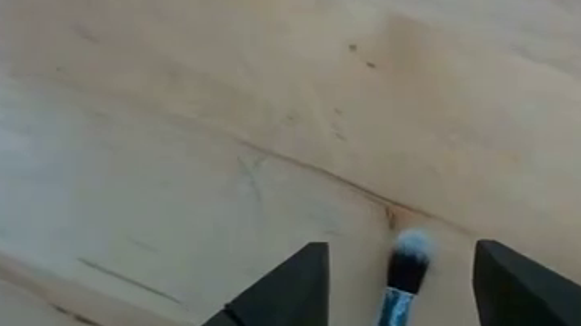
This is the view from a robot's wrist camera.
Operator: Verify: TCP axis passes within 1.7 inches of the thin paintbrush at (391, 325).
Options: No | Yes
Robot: Yes
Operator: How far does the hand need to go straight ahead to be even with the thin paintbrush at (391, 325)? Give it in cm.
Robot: 0.6 centimeters
